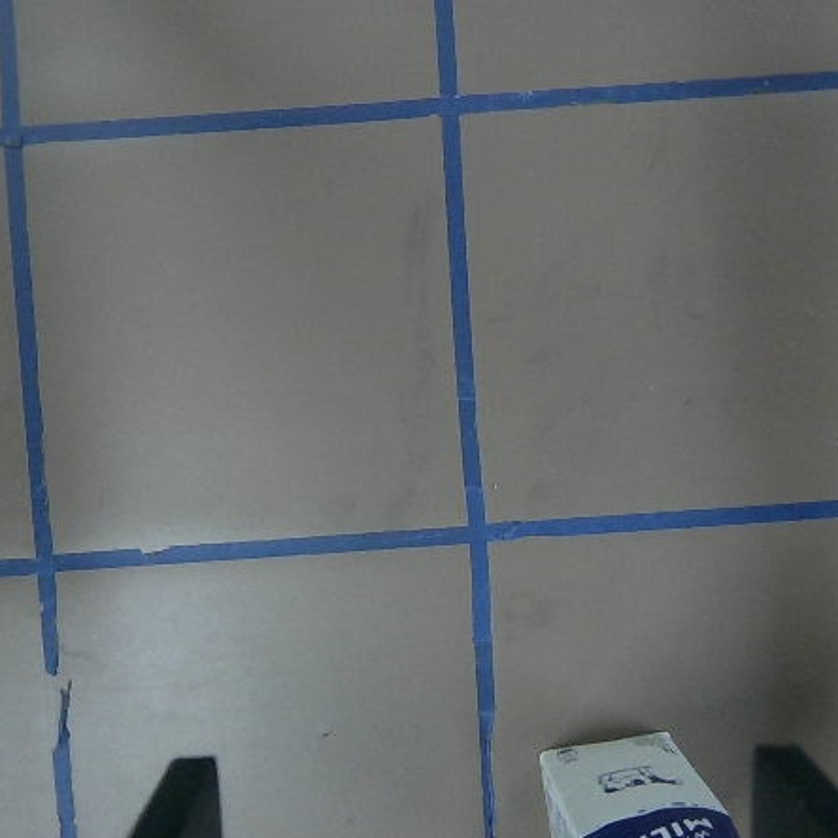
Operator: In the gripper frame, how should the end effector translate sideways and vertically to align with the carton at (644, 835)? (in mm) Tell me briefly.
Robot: The gripper should go 87 mm right and 128 mm down.
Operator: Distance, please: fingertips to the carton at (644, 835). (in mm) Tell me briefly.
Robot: About 259 mm straight-line.
